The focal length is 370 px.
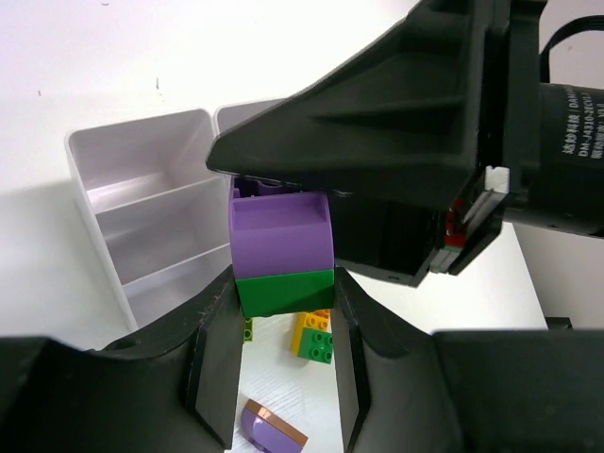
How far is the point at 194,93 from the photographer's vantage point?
1.331 ft

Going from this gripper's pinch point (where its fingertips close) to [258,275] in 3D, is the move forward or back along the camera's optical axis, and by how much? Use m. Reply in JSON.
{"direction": "back", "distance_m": 0.023}

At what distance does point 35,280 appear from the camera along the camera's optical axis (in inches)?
11.96

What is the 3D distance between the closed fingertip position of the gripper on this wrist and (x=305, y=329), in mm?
264

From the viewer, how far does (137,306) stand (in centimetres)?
33.9

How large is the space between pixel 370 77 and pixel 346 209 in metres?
0.065

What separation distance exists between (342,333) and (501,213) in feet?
0.210

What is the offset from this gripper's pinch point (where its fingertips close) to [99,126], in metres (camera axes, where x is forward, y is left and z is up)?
(0.079, 0.121, 0.081)

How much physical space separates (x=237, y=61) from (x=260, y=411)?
15.23 inches

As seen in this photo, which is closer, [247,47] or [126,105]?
[126,105]

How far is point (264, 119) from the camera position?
125 mm

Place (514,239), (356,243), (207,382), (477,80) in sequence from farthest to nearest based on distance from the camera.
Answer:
1. (514,239)
2. (356,243)
3. (477,80)
4. (207,382)

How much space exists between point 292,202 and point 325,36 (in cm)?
47.6

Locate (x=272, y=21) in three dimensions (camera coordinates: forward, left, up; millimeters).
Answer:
(479, 43, 268)

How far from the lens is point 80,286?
0.319 m

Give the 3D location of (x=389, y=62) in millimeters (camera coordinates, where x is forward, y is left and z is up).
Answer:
(129, -29, 58)

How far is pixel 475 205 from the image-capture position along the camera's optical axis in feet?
0.377

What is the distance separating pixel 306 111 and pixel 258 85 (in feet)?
1.168

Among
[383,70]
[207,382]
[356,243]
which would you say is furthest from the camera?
[356,243]

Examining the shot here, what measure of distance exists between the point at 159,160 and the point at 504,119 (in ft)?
0.954

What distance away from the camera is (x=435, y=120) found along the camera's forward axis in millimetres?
108

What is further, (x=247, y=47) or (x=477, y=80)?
(x=247, y=47)

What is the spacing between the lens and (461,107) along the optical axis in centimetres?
10.3

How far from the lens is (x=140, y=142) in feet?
0.906

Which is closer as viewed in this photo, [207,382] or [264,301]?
[207,382]

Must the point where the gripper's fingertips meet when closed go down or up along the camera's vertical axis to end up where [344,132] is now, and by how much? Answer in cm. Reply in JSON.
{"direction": "up", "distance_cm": 4.9}

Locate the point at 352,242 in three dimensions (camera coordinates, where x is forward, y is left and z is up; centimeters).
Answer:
(16.9, -2.1, -0.7)
